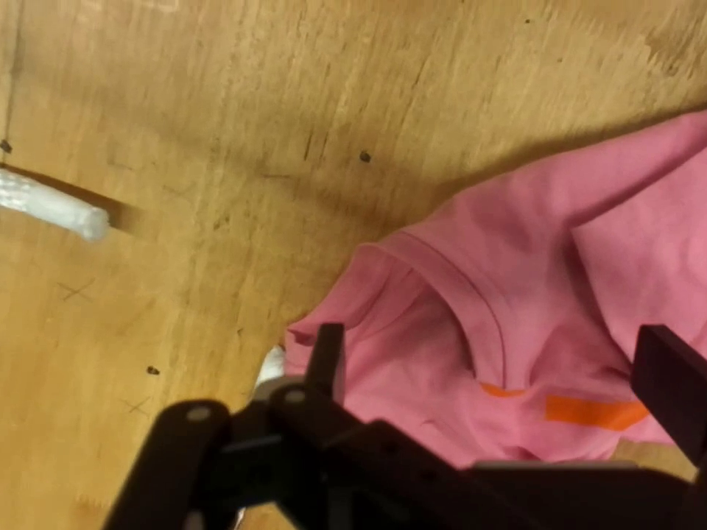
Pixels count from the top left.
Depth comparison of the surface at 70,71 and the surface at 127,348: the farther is the surface at 127,348.
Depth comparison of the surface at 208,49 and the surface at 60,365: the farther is the surface at 60,365.
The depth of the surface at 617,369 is 21 centimeters.
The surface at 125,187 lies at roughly 23 centimeters from the camera.
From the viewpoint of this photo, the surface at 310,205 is 23 centimeters away.
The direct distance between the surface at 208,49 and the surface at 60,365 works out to 16 centimeters.
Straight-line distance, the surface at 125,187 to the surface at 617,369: 21 centimeters.
